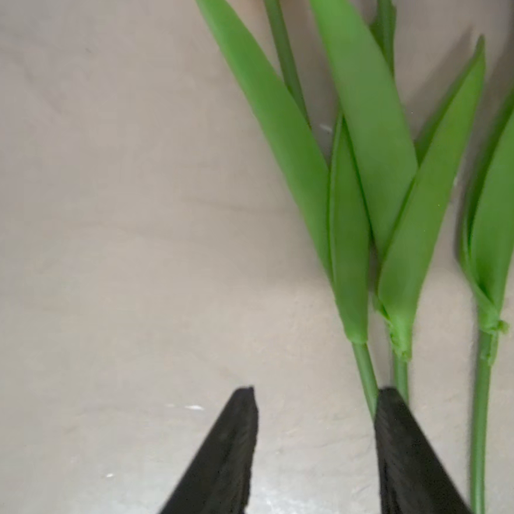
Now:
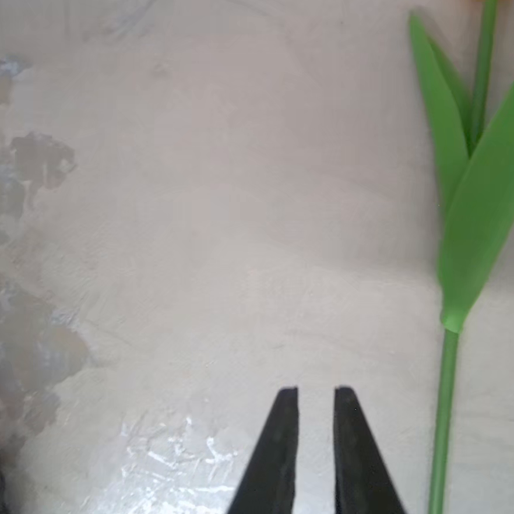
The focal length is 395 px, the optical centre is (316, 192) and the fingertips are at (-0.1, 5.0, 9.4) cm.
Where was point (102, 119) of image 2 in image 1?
out of view
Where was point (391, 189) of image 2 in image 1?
[171, 230]
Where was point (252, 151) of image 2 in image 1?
[6, 212]
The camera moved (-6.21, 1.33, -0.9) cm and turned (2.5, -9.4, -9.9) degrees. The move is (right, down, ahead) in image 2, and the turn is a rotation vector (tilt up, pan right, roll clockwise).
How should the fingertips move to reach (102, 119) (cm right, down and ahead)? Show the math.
Same point in image 1: out of view, so can't triangulate
Depth by eye ≈ 18.8 cm
Right of the camera ≈ -10.2 cm
Down from the camera ≈ -3.3 cm
Offset = (right, down, depth) - fingertips = (-10.2, -3.3, 18.8) - (-0.1, 5.0, 9.4) = (-10.1, -8.3, 9.4) cm
If I closed now, would that point be between the fingertips? no
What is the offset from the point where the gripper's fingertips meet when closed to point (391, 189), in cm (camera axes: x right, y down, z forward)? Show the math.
Same point in image 1: (171, 230)
Lens distortion: small
Without the rotation = (171, 230) rotated by (-2.5, 9.4, 9.9) degrees = (235, 226)
Shift in x = 235 - 391 = -156 px
Pixels from centre = 235 - 316 = -81 px
Depth = (focal length × move right - pixels from centre × move ahead) / shift = (395 × (-6.21) - (-81) × (-0.9)) / (-156) = (-2452.95 - 72.9) / (-156) = -2525.85 / (-156) = 16.2 cm
Right of the camera = (x - centre x) × depth / focal length = (391 - 316) × 16.2 / 395 = 3.1 cm
Down from the camera = (y - centre y) × depth / focal length = (189 - 192) × 16.2 / 395 = -0.1 cm
Offset = (right, down, depth) - fingertips = (3.1, -0.1, 16.2) - (-0.1, 5.0, 9.4) = (3.2, -5.1, 6.8) cm
If I closed now, would that point be between the fingertips? no
